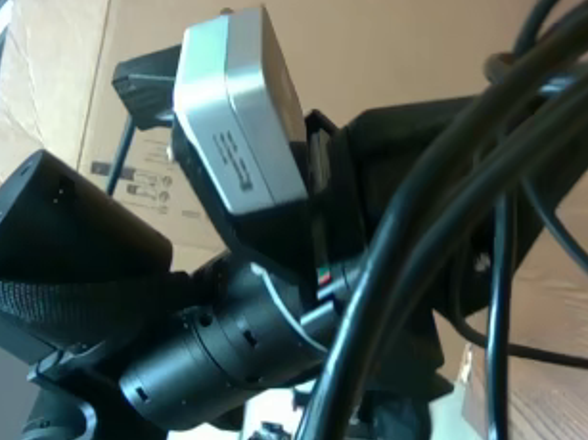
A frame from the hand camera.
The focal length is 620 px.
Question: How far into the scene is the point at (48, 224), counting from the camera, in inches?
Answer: I'd estimate 8.0 in.

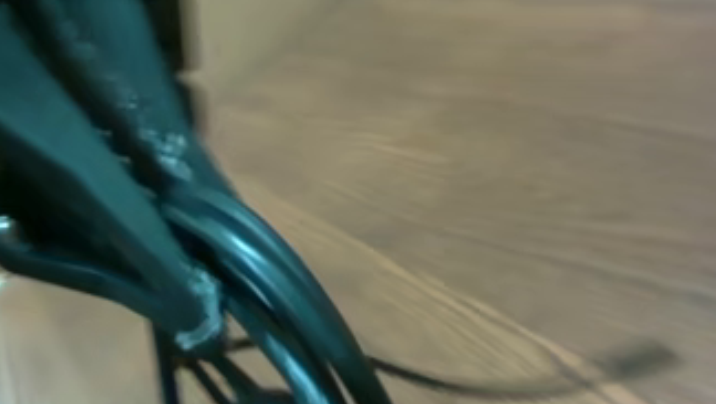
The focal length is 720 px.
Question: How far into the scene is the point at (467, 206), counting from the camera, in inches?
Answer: I'd estimate 25.3 in.

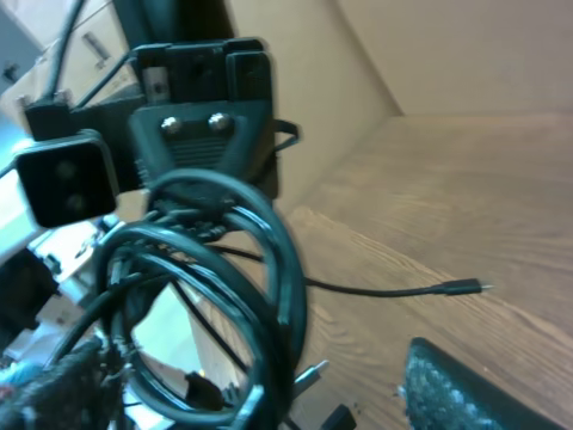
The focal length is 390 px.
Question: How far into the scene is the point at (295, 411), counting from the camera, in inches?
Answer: I'd estimate 22.1 in.

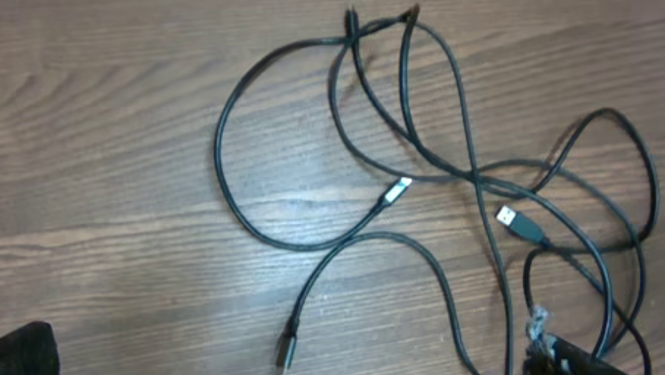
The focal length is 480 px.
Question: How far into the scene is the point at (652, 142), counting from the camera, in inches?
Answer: I'd estimate 18.0 in.

